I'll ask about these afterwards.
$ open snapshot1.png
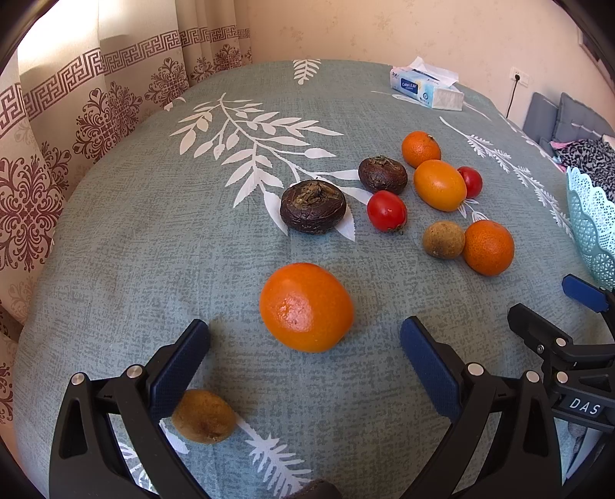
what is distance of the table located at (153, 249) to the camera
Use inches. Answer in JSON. {"result_in": 5.5}
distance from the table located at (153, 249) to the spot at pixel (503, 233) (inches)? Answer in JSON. {"result_in": 9.2}
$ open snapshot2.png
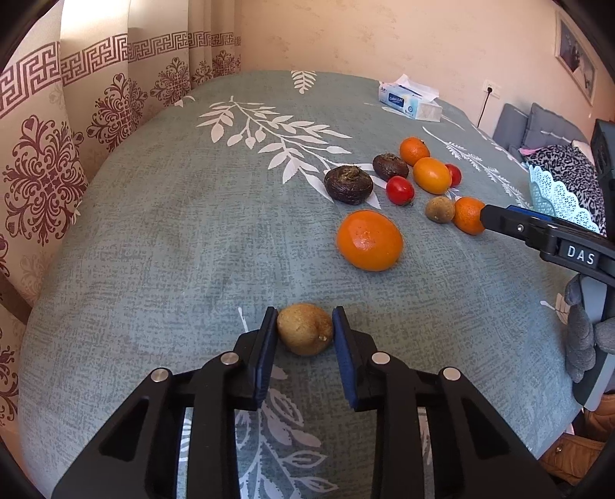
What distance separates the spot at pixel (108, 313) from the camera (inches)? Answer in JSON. {"result_in": 4.2}
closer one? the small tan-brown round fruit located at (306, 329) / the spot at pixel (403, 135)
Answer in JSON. {"result": "small tan-brown round fruit located at (306, 329)"}
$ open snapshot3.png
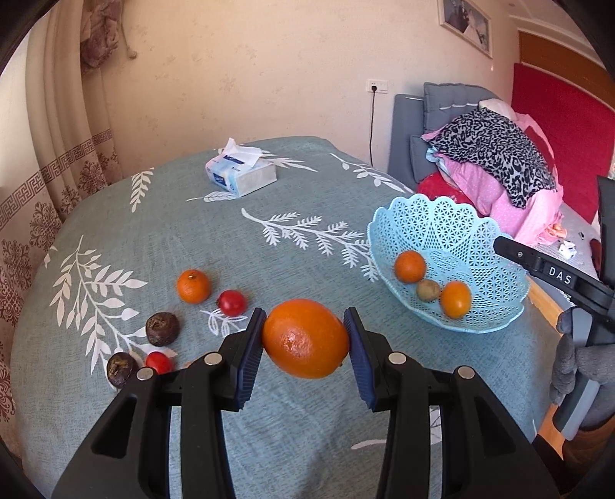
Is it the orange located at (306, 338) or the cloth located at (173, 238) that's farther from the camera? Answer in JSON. {"result": "cloth"}
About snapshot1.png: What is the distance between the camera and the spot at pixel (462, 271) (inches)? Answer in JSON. {"result_in": 5.0}
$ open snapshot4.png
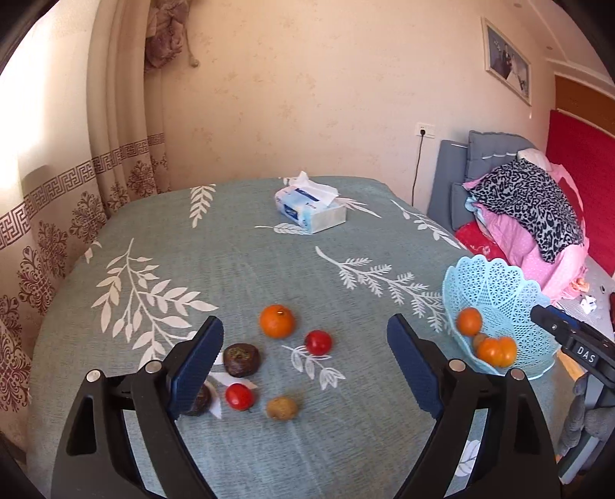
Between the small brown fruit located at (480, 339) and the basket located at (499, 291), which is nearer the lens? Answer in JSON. {"result": "small brown fruit"}
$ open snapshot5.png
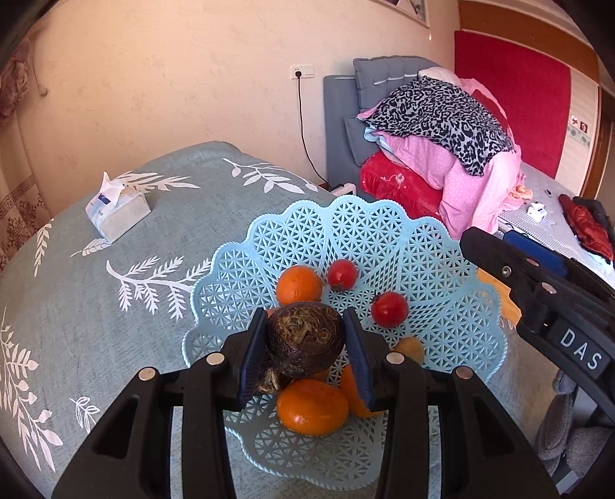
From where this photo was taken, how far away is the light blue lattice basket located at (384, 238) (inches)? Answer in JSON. {"result_in": 8.2}
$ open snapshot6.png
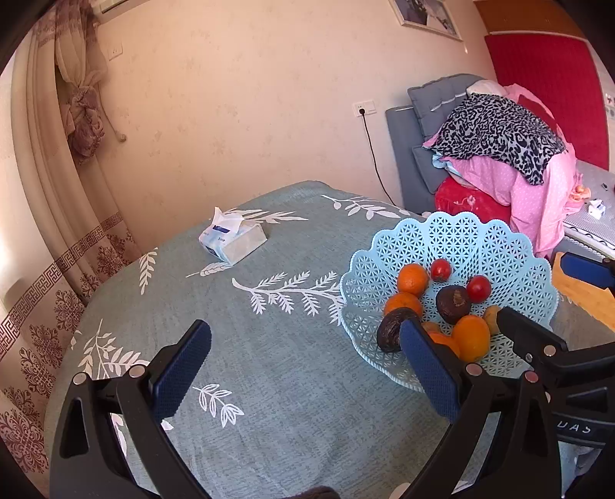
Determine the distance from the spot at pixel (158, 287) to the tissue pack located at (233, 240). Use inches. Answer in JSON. {"result_in": 8.2}
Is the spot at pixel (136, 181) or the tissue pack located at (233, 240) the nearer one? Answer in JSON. {"result": "tissue pack located at (233, 240)"}
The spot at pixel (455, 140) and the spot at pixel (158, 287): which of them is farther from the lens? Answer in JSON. {"result": "spot at pixel (455, 140)"}
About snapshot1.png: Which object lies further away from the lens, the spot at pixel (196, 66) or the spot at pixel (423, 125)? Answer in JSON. {"result": "spot at pixel (196, 66)"}
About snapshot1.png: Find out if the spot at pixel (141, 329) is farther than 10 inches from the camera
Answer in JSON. {"result": false}
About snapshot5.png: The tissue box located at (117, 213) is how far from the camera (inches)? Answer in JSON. {"result_in": 10.6}
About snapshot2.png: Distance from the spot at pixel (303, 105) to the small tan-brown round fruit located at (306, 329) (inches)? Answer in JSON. {"result_in": 15.0}
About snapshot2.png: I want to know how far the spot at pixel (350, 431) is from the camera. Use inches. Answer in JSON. {"result_in": 3.4}
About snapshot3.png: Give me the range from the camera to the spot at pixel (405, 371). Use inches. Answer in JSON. {"result_in": 2.6}
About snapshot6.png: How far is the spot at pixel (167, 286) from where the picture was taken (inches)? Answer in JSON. {"result_in": 16.6}
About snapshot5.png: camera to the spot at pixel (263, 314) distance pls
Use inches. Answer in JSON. {"result_in": 4.4}
